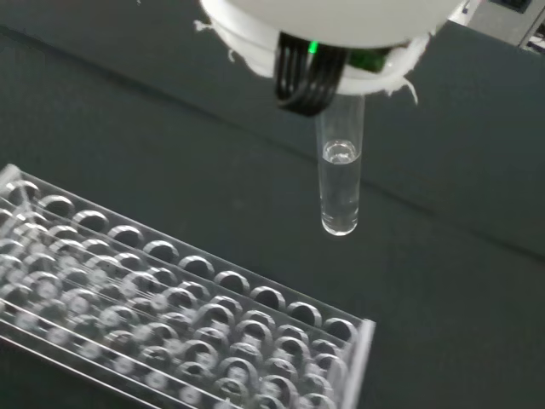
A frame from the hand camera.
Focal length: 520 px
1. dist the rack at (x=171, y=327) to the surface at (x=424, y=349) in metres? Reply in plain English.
Straight line: 0.189 m.
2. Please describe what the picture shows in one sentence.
A clear tube containing a colourless liquid extends below a white device with black wires, near a transparent rack with rows of round holes on a dark surface.
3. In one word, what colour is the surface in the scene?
Dark
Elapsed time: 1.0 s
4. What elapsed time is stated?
The stated elapsed time is 1.0 s.
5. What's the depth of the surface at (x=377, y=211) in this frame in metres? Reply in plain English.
Roughly 0.469 m from the viewpoint.
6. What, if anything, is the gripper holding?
The gripper appears to be holding a clear tube partly filled with liquid.
